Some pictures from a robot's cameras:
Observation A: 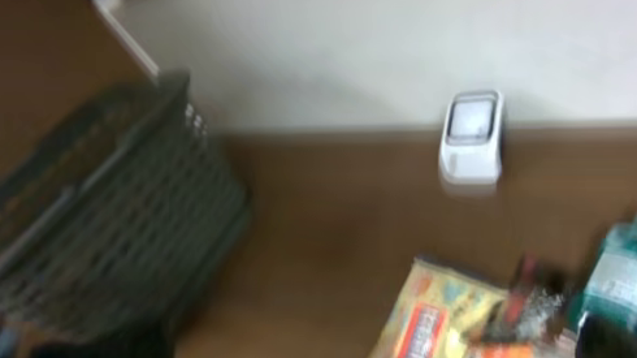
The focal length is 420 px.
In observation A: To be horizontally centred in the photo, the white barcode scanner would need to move left.
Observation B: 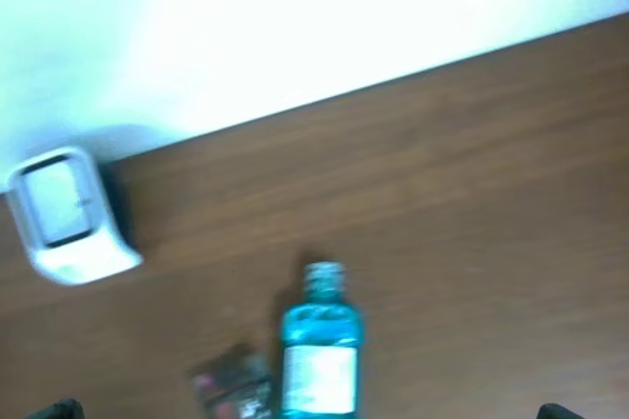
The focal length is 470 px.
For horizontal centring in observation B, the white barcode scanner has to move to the right.
